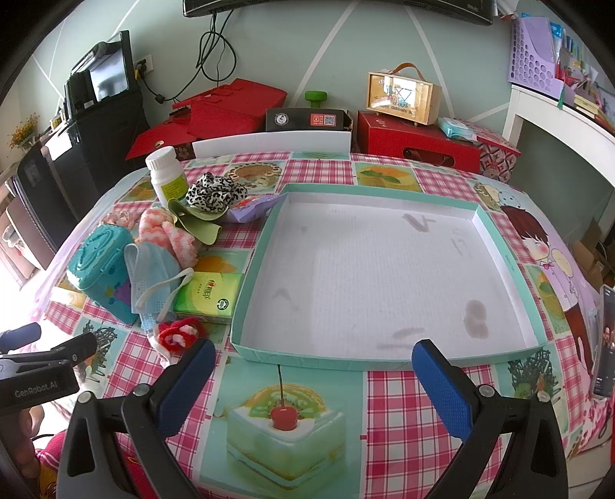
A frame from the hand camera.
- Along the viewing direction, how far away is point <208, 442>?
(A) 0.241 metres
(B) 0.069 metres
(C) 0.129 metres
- C
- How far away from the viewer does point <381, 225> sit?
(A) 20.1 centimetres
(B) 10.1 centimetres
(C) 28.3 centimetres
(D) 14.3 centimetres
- C
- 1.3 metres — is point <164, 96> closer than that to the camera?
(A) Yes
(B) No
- A
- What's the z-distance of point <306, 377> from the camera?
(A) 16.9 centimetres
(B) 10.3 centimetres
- A
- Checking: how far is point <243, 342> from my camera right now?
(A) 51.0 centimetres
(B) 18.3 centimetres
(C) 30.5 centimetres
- B
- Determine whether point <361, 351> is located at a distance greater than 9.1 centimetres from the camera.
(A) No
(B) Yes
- B
